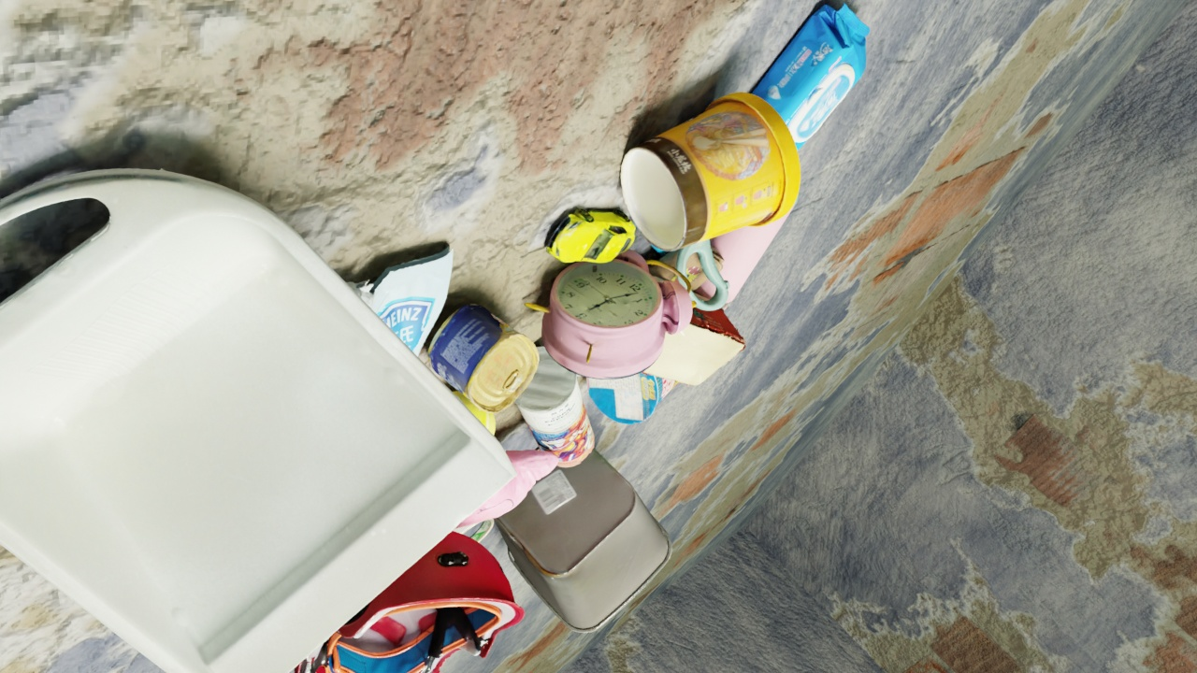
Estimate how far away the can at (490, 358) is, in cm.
74.2
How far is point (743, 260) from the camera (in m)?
0.95
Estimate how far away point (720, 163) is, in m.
0.68
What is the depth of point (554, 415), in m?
0.91
